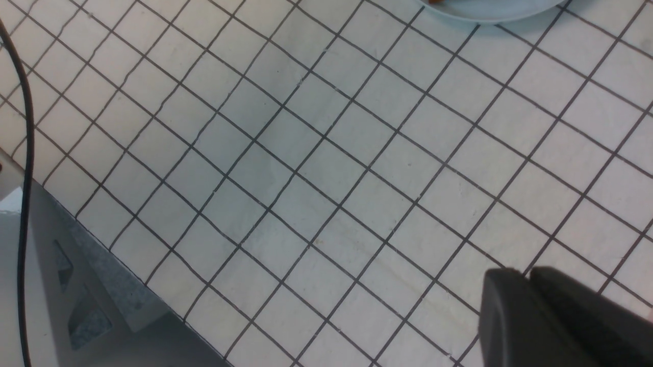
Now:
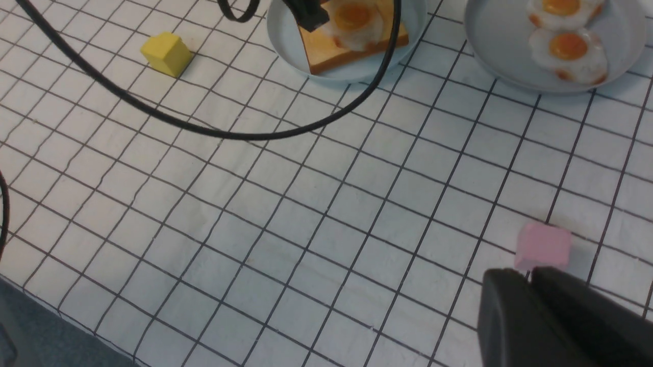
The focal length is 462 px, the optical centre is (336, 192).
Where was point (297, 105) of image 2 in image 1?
[403, 44]
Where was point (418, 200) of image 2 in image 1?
[540, 208]
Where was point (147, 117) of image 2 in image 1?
[218, 30]
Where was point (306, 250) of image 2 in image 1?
[385, 242]
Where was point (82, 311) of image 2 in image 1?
[135, 257]
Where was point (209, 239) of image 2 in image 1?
[275, 205]
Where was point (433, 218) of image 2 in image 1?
[555, 237]
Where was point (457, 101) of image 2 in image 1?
[625, 76]
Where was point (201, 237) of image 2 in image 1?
[267, 201]
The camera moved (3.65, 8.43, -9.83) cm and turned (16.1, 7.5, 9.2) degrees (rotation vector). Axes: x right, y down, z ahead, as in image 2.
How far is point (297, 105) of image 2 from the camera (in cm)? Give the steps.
In image 1: (403, 44)
Lens distortion: small
With the camera's turn undone = (403, 44) rotated by (-16.1, -7.5, -9.2) degrees = (327, 175)
Shift in y = 175 - 105 = 70 px
Pixels from centre = 175 - 192 = -17 px
Depth = (focal length · move down - pixels from centre · move ahead) / shift = (462 · 8.43 - (-17) · (-9.83)) / 70 = (3894.66 - 167.11) / 70 = 3727.55 / 70 = 53.3 cm
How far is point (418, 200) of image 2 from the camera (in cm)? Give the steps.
In image 1: (540, 208)
Lens distortion: small
With the camera's turn undone = (540, 208) rotated by (-16.1, -7.5, -9.2) degrees = (488, 310)
Shift in y = 310 - 200 = 110 px
Pixels from centre = 310 - 192 = 118 px
Depth = (focal length · move down - pixels from centre · move ahead) / shift = (462 · 8.43 - 118 · (-9.83)) / 110 = (3894.66 - (-1159.94)) / 110 = 5054.6 / 110 = 46.0 cm
